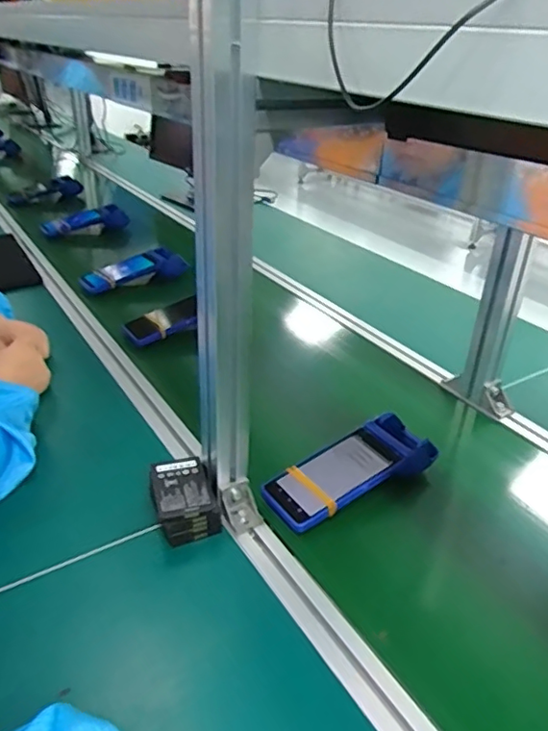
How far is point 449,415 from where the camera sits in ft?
3.035

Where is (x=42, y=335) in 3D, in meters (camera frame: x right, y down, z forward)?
(-0.374, -0.049, 0.937)

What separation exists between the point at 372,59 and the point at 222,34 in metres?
0.141

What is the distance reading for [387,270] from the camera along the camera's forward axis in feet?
4.723

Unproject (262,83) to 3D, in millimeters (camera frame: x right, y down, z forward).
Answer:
(-9, -228, 468)

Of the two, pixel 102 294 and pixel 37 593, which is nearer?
pixel 37 593

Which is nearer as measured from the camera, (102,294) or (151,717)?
(151,717)

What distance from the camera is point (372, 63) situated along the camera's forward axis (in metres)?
0.367

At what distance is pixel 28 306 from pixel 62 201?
0.844 meters

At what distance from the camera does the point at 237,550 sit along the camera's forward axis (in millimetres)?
614

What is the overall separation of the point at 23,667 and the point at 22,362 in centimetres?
44.9

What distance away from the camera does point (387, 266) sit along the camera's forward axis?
1443 millimetres

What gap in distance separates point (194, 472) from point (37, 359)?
35.4 centimetres

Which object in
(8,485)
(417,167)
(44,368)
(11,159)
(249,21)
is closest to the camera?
(249,21)

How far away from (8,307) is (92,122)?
1.471m

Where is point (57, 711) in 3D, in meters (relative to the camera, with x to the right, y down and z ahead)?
(-0.140, 0.224, 0.376)

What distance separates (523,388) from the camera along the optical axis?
92.0 cm

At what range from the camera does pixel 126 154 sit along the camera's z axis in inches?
98.28

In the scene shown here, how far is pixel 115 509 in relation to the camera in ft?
2.176

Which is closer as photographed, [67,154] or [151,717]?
[151,717]

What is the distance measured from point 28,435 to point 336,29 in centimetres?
60.3

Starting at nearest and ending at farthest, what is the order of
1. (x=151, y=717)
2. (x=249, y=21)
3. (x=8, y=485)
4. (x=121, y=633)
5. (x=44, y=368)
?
(x=249, y=21) < (x=151, y=717) < (x=121, y=633) < (x=8, y=485) < (x=44, y=368)

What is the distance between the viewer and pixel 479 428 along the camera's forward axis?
0.891 m
